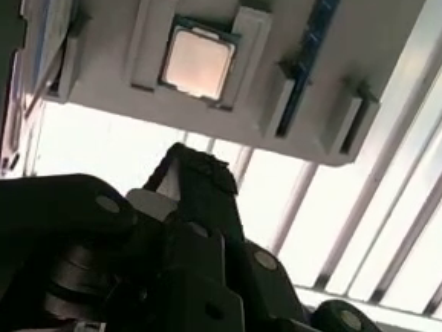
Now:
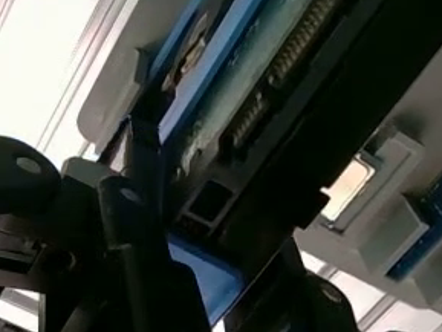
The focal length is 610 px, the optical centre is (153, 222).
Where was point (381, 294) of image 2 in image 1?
[300, 163]
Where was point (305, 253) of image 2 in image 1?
[219, 141]
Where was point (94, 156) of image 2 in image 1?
hidden
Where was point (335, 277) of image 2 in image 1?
[254, 157]
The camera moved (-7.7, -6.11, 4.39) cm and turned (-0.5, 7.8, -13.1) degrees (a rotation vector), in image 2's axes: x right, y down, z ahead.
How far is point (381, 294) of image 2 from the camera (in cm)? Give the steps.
Match in image 1: (300, 163)
Lens distortion: small
With the camera's turn undone = (300, 163) rotated by (0.5, -7.8, 13.1) degrees = (225, 184)
Disparity in x = 225 - 381 = -156 px
Pixels from centre = 225 - 153 = 72 px
Depth = (focal length * move right - pixels from centre * move ahead) / disparity = (610 * (-7.7) - 72 * 4.39) / (-156) = (-4697 - 316.08) / (-156) = -5013.08 / (-156) = 32.1 cm
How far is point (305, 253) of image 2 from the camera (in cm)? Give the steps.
Match in image 1: (219, 141)
Lens distortion: small
With the camera's turn undone = (219, 141) rotated by (0.5, -7.8, 13.1) degrees = (154, 144)
Disparity in x = 154 - 305 = -151 px
Pixels from centre = 154 - 153 = 1 px
Depth = (focal length * move right - pixels from centre * move ahead) / disparity = (610 * (-7.7) - 1 * 4.39) / (-151) = (-4697 - 4.39) / (-151) = -4701.39 / (-151) = 31.1 cm
